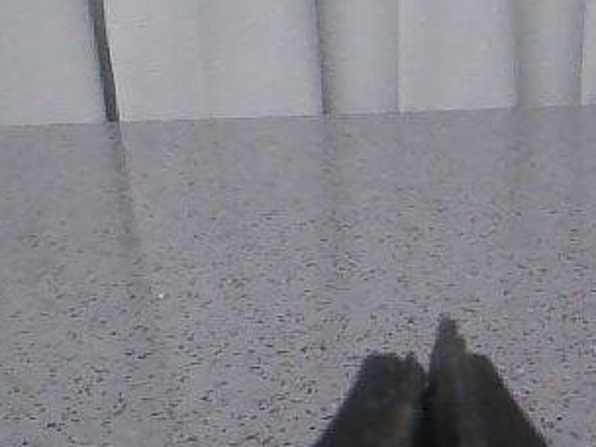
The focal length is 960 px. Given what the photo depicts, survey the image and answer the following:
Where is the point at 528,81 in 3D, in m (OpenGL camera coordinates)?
(0.168, 0.104, -0.687)

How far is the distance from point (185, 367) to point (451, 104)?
0.391 meters

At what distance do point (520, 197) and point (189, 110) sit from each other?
0.983 ft

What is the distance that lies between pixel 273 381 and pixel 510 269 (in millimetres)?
128

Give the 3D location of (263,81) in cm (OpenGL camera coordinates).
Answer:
(-2.4, 10.2, -69.9)

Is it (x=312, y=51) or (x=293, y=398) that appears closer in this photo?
(x=293, y=398)

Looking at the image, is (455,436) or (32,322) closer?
(455,436)

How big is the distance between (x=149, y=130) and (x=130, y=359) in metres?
0.353

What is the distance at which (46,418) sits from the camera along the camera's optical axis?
33.1cm

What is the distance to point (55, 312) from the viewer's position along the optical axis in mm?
413

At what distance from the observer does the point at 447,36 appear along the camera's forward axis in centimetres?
67.1

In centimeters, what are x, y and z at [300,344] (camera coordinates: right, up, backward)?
(0.1, -4.5, -36.1)

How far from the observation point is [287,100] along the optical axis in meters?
0.701

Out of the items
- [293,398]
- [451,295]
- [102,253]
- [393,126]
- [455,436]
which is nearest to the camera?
[455,436]

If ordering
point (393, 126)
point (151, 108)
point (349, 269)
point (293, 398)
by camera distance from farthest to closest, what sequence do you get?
point (151, 108)
point (393, 126)
point (349, 269)
point (293, 398)

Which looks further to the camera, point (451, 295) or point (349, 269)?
point (349, 269)

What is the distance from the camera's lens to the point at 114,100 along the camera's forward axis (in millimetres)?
735

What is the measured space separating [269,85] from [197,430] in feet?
1.375

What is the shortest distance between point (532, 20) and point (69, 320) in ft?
1.357

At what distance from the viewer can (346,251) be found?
1.465 feet

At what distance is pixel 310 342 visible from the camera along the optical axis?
0.362 metres

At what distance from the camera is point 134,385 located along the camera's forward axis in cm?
34.6

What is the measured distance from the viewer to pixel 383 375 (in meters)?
0.114
